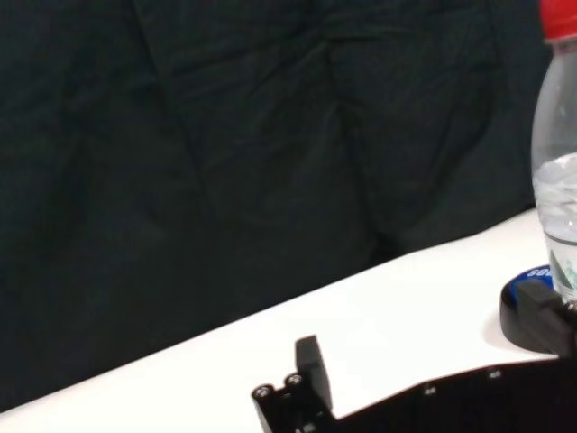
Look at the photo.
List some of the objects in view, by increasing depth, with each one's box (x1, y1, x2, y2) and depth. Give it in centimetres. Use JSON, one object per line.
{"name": "clear plastic bottle", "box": [532, 0, 577, 305], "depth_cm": 22.3}
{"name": "black cloth", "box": [0, 0, 549, 410], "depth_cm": 52.5}

